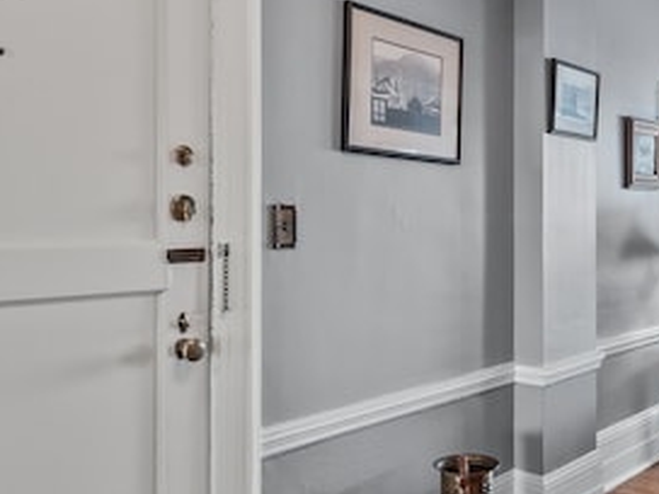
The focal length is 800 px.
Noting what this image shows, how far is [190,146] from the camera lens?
1.91 meters

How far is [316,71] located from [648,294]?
223cm

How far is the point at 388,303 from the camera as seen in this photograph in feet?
7.64

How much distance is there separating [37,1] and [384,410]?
1337 mm

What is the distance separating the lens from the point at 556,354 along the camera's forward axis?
2.72 m

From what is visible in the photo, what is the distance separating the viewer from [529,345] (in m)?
2.70

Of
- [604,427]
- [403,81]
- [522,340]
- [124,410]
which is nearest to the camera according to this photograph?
[124,410]

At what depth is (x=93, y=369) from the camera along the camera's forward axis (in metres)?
1.80

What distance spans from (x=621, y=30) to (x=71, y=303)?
267 centimetres

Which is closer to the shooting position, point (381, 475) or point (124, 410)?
point (124, 410)

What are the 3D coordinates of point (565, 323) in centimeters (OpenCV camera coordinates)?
(84, 28, 276)

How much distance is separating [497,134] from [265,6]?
0.98m

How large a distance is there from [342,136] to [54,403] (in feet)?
3.07

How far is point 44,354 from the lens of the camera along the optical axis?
5.72ft

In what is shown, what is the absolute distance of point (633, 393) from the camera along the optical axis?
3.49 meters

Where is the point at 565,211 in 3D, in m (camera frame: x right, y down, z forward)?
(0.84, -0.12, 2.74)

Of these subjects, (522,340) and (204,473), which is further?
(522,340)

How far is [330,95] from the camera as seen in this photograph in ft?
7.10

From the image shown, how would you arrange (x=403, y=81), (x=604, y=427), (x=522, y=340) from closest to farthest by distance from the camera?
(x=403, y=81), (x=522, y=340), (x=604, y=427)

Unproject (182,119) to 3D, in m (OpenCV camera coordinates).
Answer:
(-0.32, -0.29, 1.90)

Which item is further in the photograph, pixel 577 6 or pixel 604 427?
pixel 604 427

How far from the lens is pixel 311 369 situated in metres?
2.15

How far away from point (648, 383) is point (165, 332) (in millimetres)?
2550
